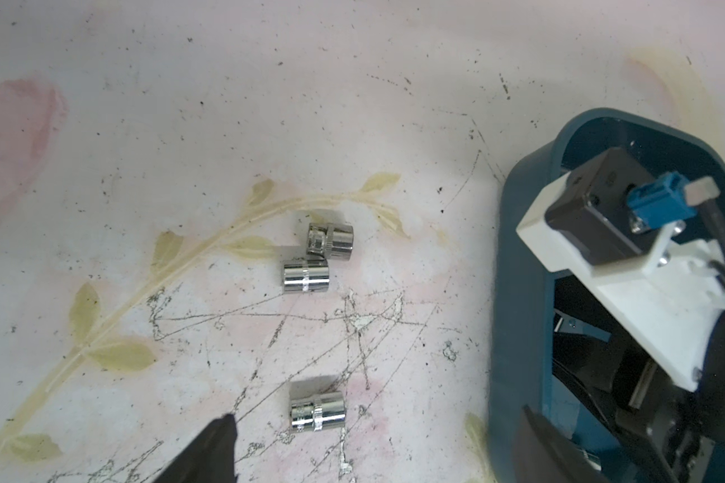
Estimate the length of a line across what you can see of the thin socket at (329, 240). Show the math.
Actual span: about 2.5 cm
Opposite edges: (307, 239), (353, 242)
Span in the image = sqrt((353 - 307)^2 + (242 - 239)^2) = 46 px
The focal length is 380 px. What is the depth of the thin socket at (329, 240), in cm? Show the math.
Distance = focal length * actual span / span in the image = 380 * 2.5 / 46 = 20.7 cm
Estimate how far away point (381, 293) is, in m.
0.237
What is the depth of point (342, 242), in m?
0.214
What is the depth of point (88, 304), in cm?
18.7
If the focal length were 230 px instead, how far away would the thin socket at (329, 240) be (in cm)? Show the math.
Distance = focal length * actual span / span in the image = 230 * 2.5 / 46 = 12.5 cm
